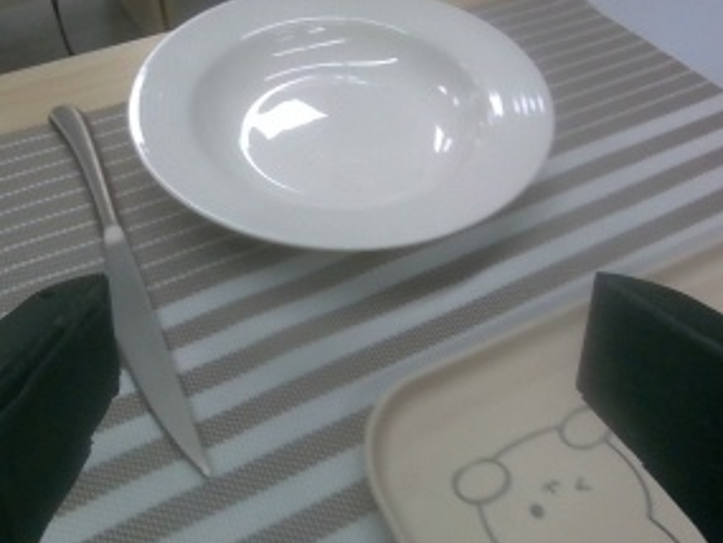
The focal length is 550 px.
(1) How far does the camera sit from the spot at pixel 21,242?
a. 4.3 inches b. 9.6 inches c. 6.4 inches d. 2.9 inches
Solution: b.
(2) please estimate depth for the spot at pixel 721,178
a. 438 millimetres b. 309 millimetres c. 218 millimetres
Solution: b.
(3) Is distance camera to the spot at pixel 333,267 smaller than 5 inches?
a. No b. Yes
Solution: a.
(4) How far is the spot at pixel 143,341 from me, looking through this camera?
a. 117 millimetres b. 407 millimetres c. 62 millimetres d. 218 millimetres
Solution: d.
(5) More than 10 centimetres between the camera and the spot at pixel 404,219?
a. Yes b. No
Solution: a.
